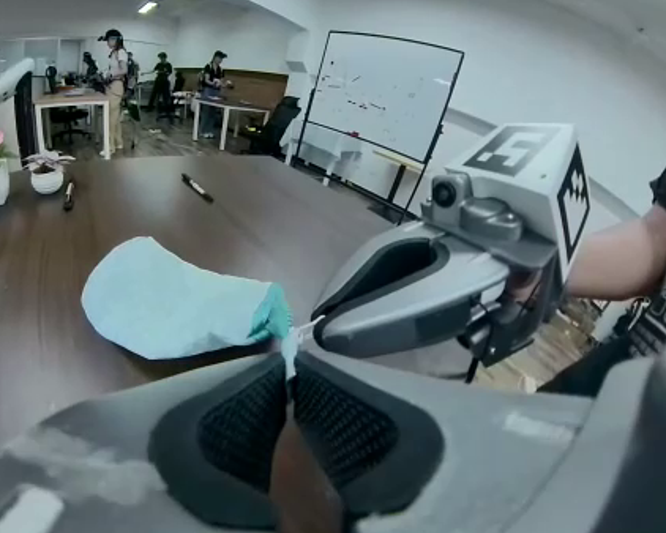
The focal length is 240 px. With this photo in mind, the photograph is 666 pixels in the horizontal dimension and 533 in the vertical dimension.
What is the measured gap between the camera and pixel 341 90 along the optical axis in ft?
5.67

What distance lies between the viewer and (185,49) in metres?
3.31

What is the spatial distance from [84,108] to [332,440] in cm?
438.2

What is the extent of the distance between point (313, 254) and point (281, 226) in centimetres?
8.8

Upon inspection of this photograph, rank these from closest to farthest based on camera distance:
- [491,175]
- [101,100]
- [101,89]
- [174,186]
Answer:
[491,175] < [174,186] < [101,100] < [101,89]

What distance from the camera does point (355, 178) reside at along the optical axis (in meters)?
3.16

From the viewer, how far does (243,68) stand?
3108mm

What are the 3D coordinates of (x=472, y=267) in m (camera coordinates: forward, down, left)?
(0.125, 0.002, -0.075)

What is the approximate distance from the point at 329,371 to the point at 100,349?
20.4 centimetres

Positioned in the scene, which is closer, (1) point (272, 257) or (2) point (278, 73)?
(1) point (272, 257)

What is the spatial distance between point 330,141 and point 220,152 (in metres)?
1.65

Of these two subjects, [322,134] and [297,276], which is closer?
[297,276]

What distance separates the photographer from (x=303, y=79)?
279.4 cm

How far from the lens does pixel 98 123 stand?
1.85 metres

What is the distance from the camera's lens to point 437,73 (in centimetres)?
137.4

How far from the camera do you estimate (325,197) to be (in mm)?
608

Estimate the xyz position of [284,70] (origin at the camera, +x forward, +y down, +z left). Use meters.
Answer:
(2.889, -3.023, 0.620)
